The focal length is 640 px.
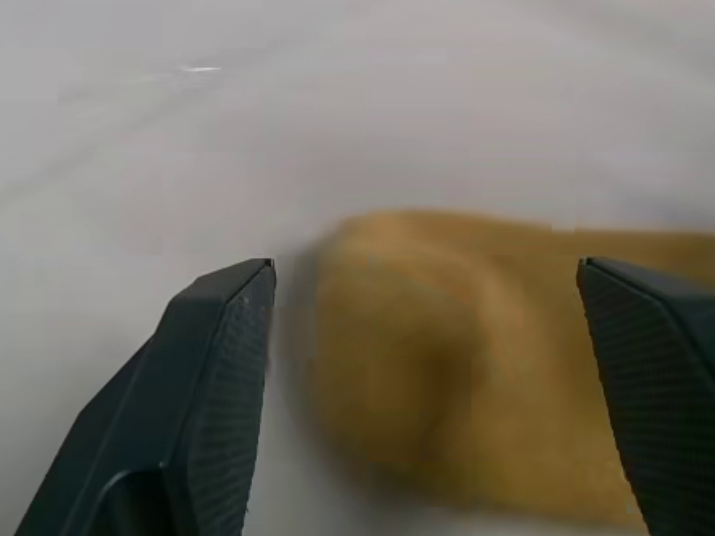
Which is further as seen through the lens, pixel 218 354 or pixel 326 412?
pixel 326 412

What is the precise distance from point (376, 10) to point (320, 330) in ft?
0.541

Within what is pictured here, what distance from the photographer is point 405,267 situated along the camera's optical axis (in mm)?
130

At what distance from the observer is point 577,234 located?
0.506 ft

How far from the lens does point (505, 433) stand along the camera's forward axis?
0.110m

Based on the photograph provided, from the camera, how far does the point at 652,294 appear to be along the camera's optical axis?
0.256ft

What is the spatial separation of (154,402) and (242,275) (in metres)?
0.026

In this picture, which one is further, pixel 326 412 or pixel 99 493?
pixel 326 412

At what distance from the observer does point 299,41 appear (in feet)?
0.719

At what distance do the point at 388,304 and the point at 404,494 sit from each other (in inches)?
1.37

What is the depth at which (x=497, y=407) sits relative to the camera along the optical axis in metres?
0.112

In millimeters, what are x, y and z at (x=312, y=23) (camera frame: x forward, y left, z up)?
(228, 17, 90)

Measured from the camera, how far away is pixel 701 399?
0.215 ft

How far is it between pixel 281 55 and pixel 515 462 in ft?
0.511

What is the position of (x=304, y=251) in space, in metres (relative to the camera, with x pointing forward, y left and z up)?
(0.142, 0.012, 0.004)

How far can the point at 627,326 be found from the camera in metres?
0.083

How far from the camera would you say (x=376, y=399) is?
11.2 centimetres

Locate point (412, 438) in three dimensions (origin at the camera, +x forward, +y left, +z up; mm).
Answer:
(109, -9, -29)

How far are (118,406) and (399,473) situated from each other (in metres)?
0.055

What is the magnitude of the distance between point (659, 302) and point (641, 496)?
0.080ft

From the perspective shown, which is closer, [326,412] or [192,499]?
[192,499]
